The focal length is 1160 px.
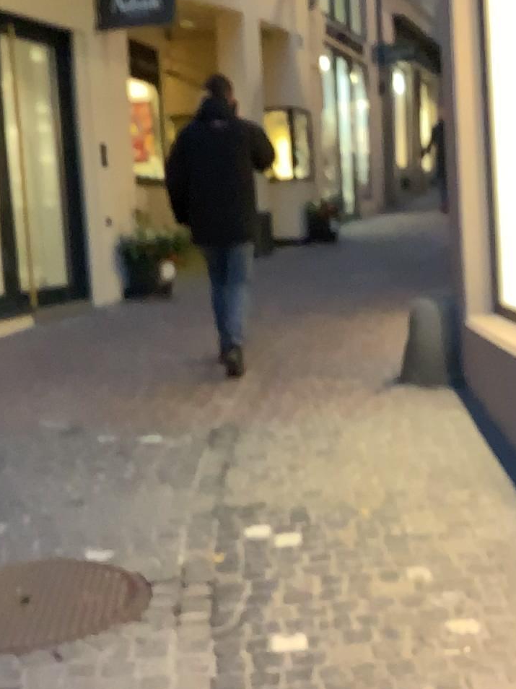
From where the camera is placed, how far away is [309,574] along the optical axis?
358cm

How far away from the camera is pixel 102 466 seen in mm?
4848

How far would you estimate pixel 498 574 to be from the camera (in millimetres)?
3435

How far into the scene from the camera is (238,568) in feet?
12.1

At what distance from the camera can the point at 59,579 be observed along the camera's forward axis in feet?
11.9

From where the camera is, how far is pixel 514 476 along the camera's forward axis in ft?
14.2
